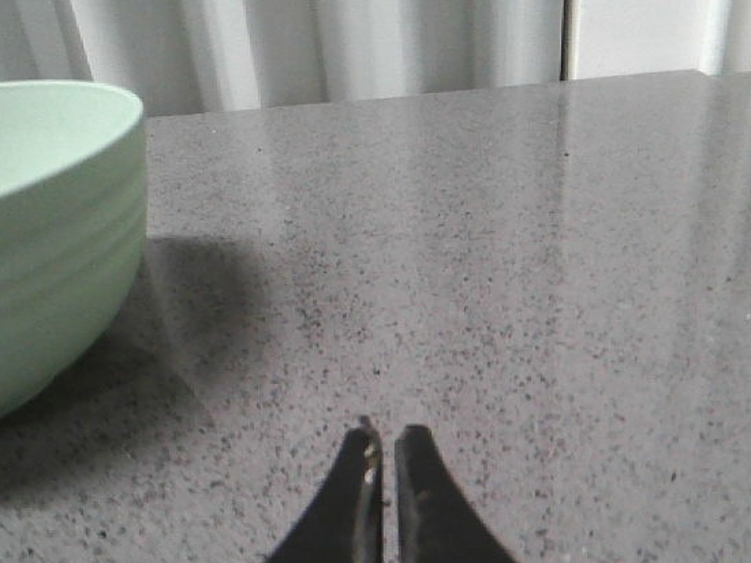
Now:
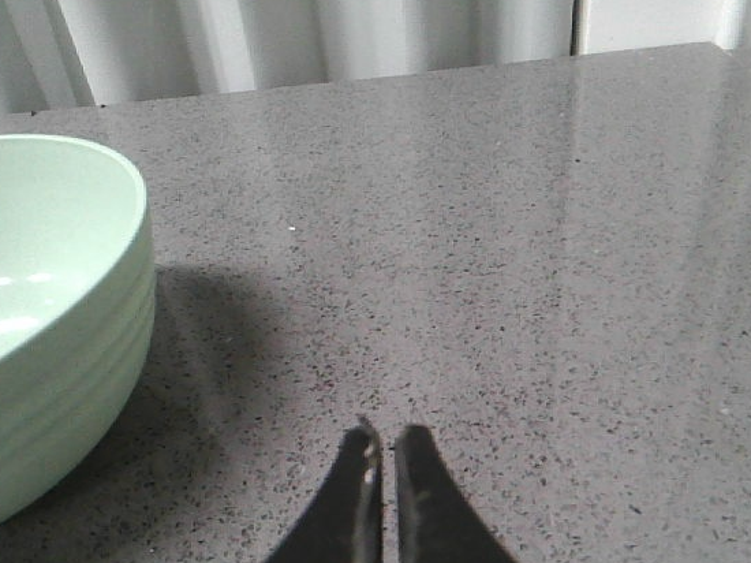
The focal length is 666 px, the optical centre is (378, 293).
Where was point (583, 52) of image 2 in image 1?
[573, 77]
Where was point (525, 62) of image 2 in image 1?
[517, 85]
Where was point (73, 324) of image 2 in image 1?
[63, 196]
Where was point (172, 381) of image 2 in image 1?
[161, 324]
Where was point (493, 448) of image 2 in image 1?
[479, 371]
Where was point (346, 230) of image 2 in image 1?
[339, 208]
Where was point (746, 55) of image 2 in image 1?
[730, 79]
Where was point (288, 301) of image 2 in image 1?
[280, 261]
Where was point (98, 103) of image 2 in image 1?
hidden
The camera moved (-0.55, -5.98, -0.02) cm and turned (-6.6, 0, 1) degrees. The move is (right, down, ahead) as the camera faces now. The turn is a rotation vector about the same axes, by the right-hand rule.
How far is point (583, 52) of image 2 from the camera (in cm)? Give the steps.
Same point in image 1: (573, 77)
Lens distortion: small
Without the rotation = (573, 77) rotated by (6.6, 0, -1) degrees = (577, -15)
Disparity in y = -15 - 52 = -67 px
Pixels from centre = -15 - 293 = -308 px
Depth = (focal length * move down - pixels from centre * move ahead) / disparity = (666 * (-5.98) - (-308) * (-0.02)) / (-67) = (-3982.68 - 6.16) / (-67) = -3988.84 / (-67) = 59.5 cm
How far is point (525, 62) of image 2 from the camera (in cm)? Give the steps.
Same point in image 1: (517, 85)
Lens distortion: small
Without the rotation = (517, 85) rotated by (6.6, 0, -1) degrees = (519, -5)
Disparity in y = -5 - 62 = -67 px
Pixels from centre = -5 - 293 = -298 px
Depth = (focal length * move down - pixels from centre * move ahead) / disparity = (666 * (-5.98) - (-298) * (-0.02)) / (-67) = (-3982.68 - 5.96) / (-67) = -3988.64 / (-67) = 59.5 cm
